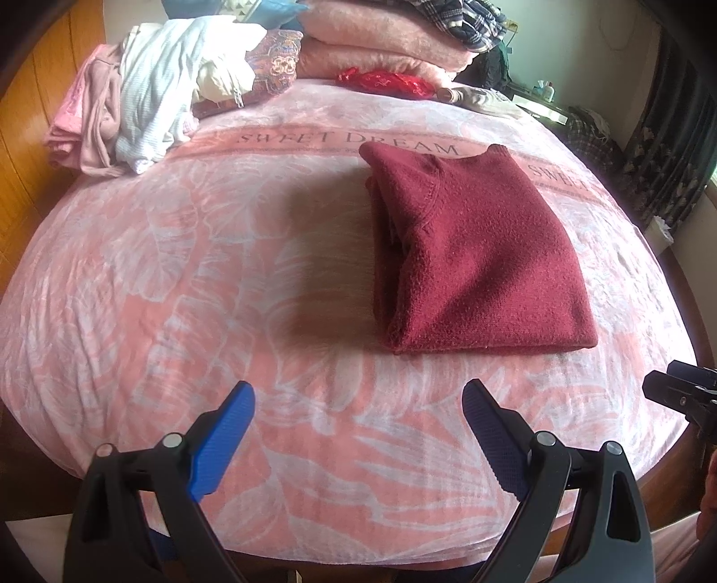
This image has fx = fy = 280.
<question>From the viewpoint of this shot, is the surface at (x=513, y=395) under 0.48 m away? (yes/no)</question>
<answer>yes</answer>
<question>How far back from the lens is the surface at (x=485, y=314)?</question>
<answer>Somewhere near 0.192 m.</answer>
<question>what depth is the surface at (x=149, y=230) at</question>
<answer>Estimated at 0.298 m.</answer>
<question>Could you tell me how far apart the surface at (x=513, y=395) and the surface at (x=244, y=453) really are?</question>
<answer>I get 0.229 m.</answer>
<question>What's the distance from my viewpoint to the surface at (x=373, y=267)?</question>
<answer>That's 0.273 m.</answer>
<question>Which is at a greater distance from the camera, the surface at (x=372, y=506) or the surface at (x=305, y=352)?</question>
<answer>I think the surface at (x=305, y=352).</answer>
<question>What's the z-distance of the surface at (x=244, y=453) from the camera?</question>
<answer>Roughly 0.177 m from the viewpoint.</answer>
